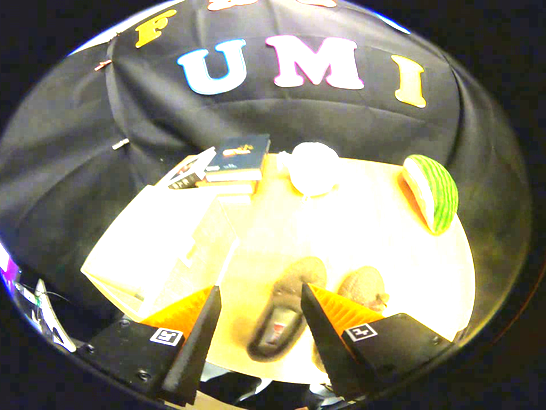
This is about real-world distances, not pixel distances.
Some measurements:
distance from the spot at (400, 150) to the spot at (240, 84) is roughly 79.0 cm
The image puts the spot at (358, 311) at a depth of 8.7 cm.
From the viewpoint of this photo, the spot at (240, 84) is 61.4 cm away.
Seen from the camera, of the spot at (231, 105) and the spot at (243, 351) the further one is the spot at (231, 105).
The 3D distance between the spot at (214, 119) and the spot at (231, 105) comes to 11.4 cm.
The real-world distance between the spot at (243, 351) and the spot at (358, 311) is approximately 27.9 cm.
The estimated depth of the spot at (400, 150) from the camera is 70.4 cm.
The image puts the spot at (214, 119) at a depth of 74.4 cm.
